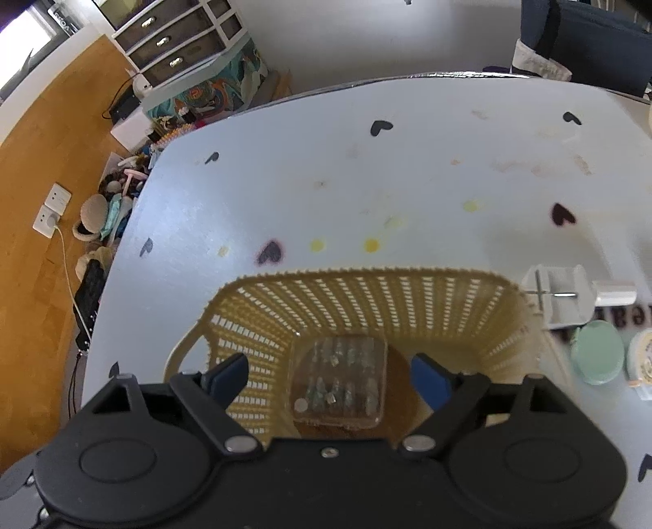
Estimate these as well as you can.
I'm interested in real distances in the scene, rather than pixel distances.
The segment joining pixel (245, 328) and pixel (381, 237) has a length of 14.2 centimeters.
Looking through the camera, pixel (313, 321) is about 21.4 centimeters away.
Comparing how far pixel (371, 133) and pixel (381, 237) are from the camera, the farther is pixel (371, 133).
Relative to the camera, pixel (452, 260) sits at a depth of 23.8 centimeters.
The camera is separated from pixel (245, 328) by 20.2 centimeters.
The distance from the camera to pixel (362, 199) comes out to 28.9 centimeters.
